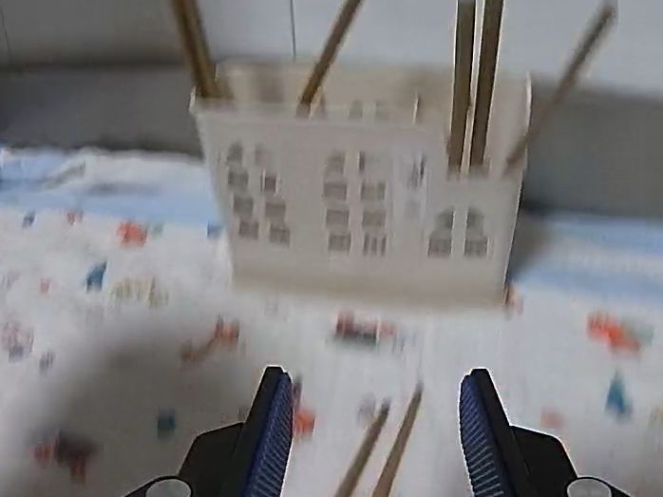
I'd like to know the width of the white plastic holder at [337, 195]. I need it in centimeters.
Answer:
Approximately 18.8 cm
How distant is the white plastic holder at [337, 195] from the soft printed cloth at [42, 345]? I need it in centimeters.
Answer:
Approximately 23.6 cm
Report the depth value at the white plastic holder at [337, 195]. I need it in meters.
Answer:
Approximately 0.341 m
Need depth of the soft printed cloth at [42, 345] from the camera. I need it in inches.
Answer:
Approximately 14.3 in
